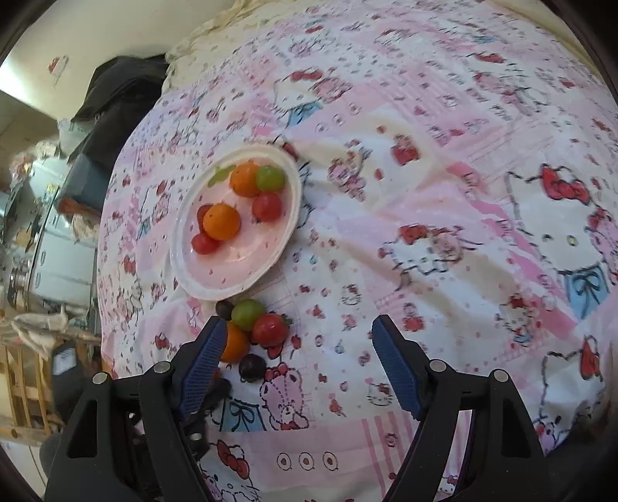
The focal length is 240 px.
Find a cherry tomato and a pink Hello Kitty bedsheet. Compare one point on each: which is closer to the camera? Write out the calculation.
Cherry tomato: pixel (267, 208), depth ≈ 24.3 cm
Pink Hello Kitty bedsheet: pixel (454, 145), depth ≈ 16.0 cm
Comparison: 16.0 < 24.3
Answer: pink Hello Kitty bedsheet
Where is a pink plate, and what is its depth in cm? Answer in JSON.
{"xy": [217, 276], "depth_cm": 26.9}
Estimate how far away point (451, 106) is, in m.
0.16
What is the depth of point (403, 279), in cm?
16.2
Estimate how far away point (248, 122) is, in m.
0.32
